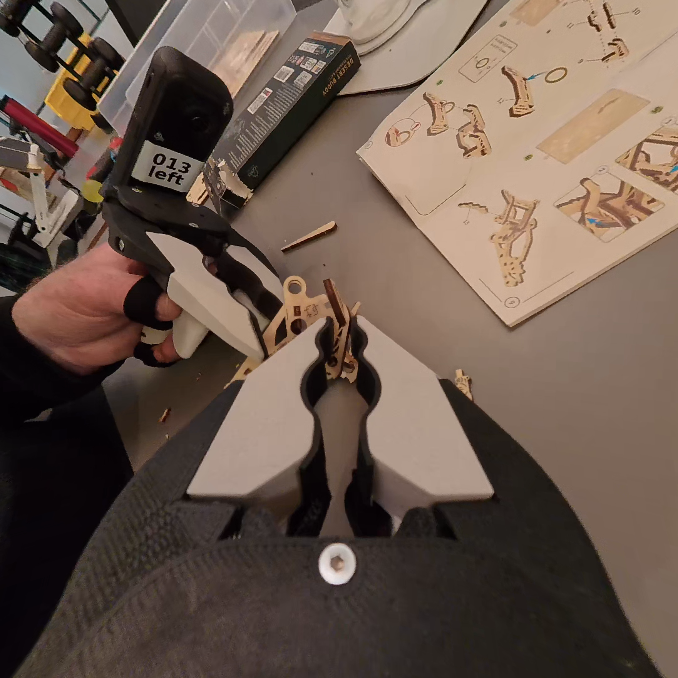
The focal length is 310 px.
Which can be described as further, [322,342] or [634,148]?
[634,148]

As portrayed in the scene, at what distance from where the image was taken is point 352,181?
253 mm

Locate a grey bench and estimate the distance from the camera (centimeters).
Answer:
(492,380), 13.9 centimeters

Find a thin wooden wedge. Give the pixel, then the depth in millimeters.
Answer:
(310, 236), 247 millimeters

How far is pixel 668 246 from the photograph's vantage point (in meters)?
0.124

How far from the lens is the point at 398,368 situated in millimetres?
99

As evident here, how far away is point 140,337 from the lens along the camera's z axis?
0.244 meters

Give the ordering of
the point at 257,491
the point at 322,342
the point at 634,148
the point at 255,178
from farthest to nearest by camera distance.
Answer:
the point at 255,178 → the point at 634,148 → the point at 322,342 → the point at 257,491

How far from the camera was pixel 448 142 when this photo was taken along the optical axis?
19.4 cm

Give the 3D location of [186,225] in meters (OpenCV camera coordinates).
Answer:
(-0.099, -0.073, 0.206)

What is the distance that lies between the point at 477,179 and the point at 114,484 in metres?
0.357

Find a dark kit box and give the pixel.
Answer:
[288,107]

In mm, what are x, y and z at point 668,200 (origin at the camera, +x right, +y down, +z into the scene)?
(136, -57, 130)

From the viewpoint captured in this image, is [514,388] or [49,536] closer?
[514,388]

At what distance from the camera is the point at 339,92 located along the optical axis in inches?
12.26

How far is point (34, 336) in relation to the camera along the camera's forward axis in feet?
0.759

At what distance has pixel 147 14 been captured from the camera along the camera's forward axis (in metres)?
1.292

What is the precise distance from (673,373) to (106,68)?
53.84 inches

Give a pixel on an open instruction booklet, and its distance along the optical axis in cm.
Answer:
(552, 140), 16.7 cm

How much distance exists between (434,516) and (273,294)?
0.539ft

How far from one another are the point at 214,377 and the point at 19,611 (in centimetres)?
17.0
